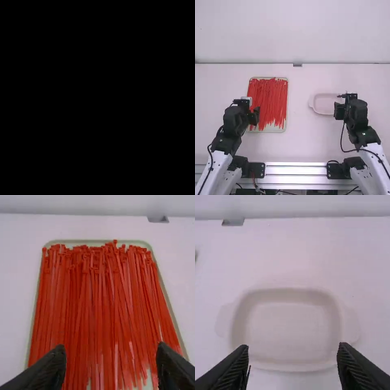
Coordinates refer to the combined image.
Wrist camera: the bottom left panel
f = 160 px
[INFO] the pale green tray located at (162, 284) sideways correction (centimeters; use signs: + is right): +11
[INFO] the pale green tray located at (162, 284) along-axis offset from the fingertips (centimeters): 25
